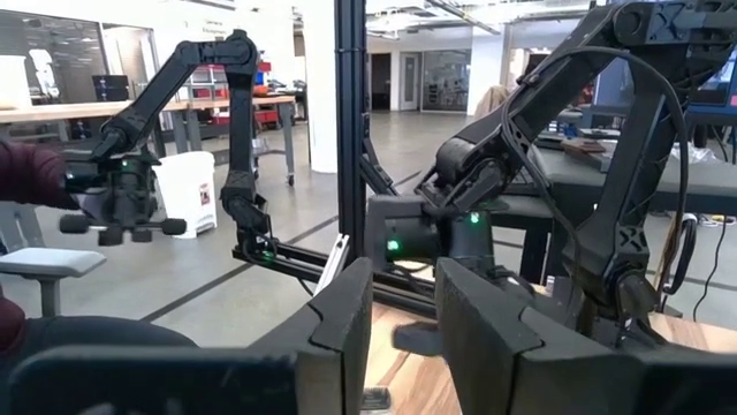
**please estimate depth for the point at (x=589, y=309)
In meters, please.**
around 0.456 m

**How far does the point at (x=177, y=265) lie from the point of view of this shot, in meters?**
around 2.455 m

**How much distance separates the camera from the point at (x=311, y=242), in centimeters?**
around 279.0 cm

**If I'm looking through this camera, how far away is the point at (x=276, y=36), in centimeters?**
around 512.1 cm

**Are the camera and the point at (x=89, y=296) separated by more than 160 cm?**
yep

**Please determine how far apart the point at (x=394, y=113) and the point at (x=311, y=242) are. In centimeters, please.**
around 333.7 cm

